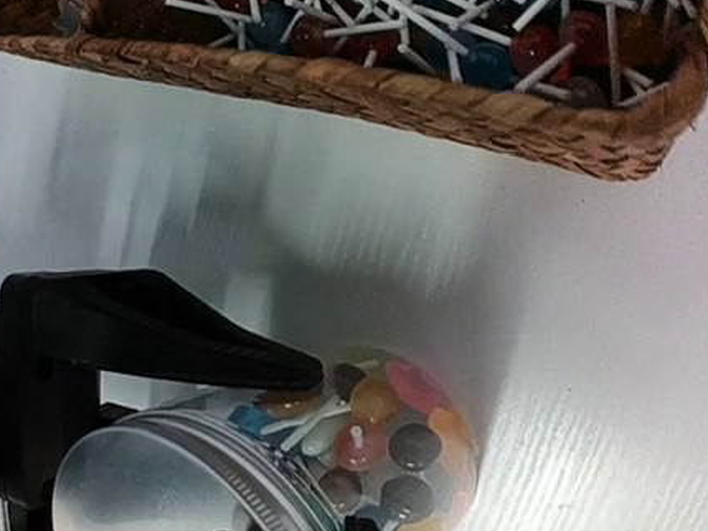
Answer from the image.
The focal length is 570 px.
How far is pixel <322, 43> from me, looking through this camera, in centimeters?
Around 16.5cm
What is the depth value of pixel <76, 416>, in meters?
Around 0.151m
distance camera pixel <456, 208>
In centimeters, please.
Around 17.5cm
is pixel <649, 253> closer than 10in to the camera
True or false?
True
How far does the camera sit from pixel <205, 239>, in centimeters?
Around 21.9cm
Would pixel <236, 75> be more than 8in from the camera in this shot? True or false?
False
